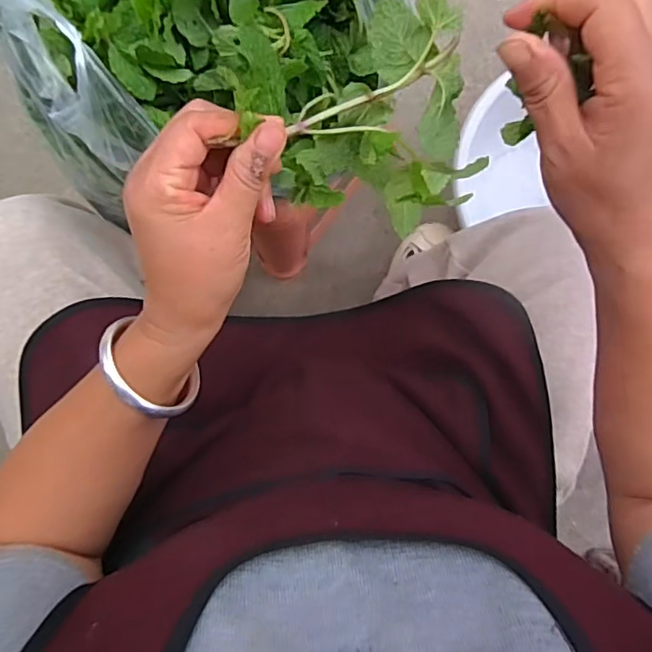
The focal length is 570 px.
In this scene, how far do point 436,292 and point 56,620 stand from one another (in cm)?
37.3

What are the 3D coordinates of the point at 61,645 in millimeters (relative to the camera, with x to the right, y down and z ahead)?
(-105, 127, 227)

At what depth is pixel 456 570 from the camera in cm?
26.4

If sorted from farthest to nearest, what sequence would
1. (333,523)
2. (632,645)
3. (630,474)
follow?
(630,474) > (333,523) > (632,645)

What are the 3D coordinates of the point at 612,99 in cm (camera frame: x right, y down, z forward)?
(11.8, -9.3, 23.7)

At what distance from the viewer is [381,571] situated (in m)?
0.265

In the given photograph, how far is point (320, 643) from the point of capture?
23.9cm

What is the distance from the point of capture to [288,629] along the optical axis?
0.792 feet

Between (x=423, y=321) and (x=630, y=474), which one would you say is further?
(x=423, y=321)

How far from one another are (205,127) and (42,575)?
24.5 cm

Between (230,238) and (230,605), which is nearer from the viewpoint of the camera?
(230,605)

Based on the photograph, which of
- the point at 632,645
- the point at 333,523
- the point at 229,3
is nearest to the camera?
the point at 632,645

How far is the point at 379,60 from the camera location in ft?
1.027

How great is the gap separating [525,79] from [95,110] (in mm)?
276

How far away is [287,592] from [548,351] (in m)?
0.309

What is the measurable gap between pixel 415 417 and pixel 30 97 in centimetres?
38.3

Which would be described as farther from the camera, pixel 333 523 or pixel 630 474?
pixel 630 474

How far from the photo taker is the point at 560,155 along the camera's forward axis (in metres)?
0.260

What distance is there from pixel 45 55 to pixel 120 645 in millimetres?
382

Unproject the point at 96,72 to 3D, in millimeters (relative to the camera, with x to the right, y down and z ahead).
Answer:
(-147, -162, 357)

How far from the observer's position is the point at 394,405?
0.450 m

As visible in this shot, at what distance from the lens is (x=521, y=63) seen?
24.6cm

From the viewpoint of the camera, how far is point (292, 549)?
0.902 ft
